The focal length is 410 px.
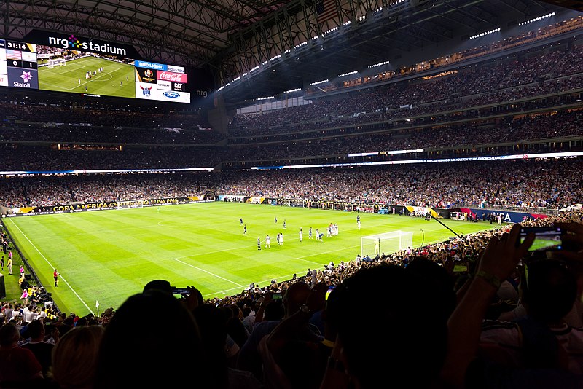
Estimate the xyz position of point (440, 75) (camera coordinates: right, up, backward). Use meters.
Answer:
(24.91, 19.91, -67.75)

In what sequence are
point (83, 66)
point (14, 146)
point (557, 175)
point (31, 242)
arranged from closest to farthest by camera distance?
1. point (31, 242)
2. point (557, 175)
3. point (83, 66)
4. point (14, 146)

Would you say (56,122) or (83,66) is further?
(56,122)

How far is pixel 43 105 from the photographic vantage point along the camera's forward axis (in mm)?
75125

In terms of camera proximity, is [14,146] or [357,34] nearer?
[357,34]

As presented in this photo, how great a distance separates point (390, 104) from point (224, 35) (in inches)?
1208

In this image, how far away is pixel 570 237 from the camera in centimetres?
351

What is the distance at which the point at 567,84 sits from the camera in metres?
47.5

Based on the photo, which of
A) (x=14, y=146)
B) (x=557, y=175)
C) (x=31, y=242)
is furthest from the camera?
(x=14, y=146)

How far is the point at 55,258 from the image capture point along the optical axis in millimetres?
30312

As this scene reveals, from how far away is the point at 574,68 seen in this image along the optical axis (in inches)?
1907

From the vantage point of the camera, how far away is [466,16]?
39406 millimetres

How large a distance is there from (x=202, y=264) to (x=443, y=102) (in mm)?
49091

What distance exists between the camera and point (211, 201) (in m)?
79.4

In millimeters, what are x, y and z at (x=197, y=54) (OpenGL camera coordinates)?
(-15274, 22762, -66125)

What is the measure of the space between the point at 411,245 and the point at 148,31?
51.3 meters

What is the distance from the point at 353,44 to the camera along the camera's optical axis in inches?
1650

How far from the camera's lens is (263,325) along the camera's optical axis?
12.4ft

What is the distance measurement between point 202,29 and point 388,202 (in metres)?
36.3

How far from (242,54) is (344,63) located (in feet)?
62.9

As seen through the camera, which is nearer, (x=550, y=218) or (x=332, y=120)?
(x=550, y=218)

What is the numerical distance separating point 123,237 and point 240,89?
35559 mm

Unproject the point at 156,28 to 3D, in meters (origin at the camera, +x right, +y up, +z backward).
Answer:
(-19.13, 23.46, -57.38)
